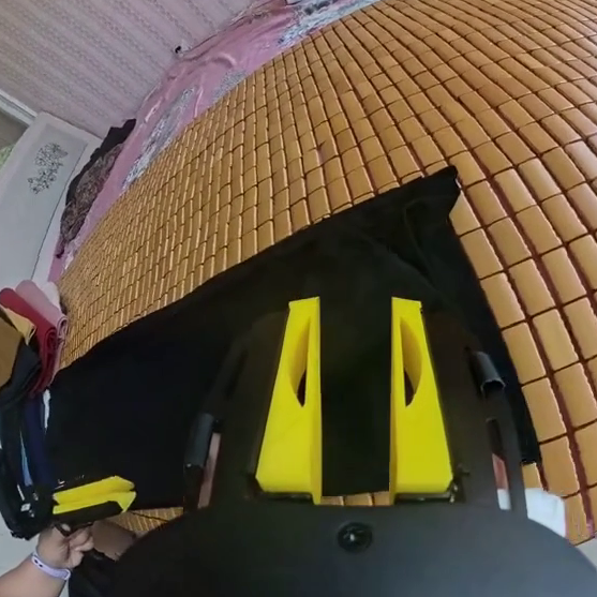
The spot at pixel x=329, y=61 and the spot at pixel x=568, y=114: which of them is farther from the lens?
spot at pixel x=329, y=61
What's the range from the camera to the spot at pixel x=405, y=275 (centimeters)? Roughly is fine. Leave out the unit.
22
Distance of the spot at pixel x=483, y=127 from the lens (centimeters)? Roughly is fine. Leave out the unit.
21
